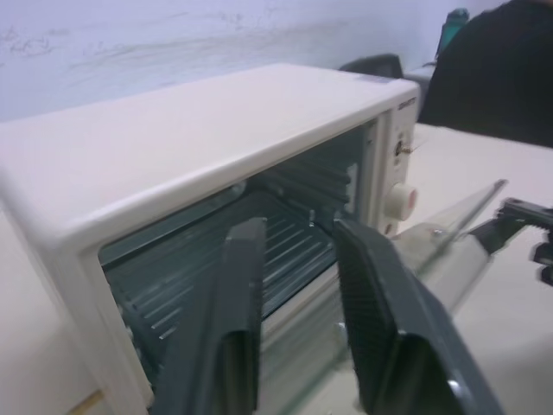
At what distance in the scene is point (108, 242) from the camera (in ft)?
0.470

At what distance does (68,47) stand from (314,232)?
1.461 feet

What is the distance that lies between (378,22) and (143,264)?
2.941 feet

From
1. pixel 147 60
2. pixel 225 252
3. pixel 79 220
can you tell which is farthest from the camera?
pixel 147 60

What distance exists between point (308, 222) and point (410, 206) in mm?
115

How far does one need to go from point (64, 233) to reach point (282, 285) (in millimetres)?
212

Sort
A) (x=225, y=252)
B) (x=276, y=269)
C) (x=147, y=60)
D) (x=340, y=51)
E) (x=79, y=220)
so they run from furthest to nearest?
(x=340, y=51) → (x=147, y=60) → (x=276, y=269) → (x=79, y=220) → (x=225, y=252)

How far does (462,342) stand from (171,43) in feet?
2.144

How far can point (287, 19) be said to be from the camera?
74.9 cm

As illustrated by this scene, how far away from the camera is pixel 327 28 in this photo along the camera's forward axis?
82.9 centimetres

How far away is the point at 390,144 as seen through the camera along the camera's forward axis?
288 millimetres

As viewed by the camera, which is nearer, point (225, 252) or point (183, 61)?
point (225, 252)

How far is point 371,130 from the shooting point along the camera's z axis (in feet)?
0.921

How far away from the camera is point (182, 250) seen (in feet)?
1.180

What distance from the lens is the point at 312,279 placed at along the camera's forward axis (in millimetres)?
320

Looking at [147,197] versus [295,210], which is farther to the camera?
[295,210]

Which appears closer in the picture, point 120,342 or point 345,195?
point 120,342

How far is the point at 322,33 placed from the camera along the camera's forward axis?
82.4 centimetres

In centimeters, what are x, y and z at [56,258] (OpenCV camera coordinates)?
(-8.7, 2.0, 13.3)

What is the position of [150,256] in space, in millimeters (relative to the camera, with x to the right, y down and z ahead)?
(-130, 49, 351)

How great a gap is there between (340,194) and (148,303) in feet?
0.680

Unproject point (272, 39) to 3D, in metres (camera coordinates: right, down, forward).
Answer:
(-0.008, -0.370, 0.741)

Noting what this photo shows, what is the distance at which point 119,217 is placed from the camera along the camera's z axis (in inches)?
5.70
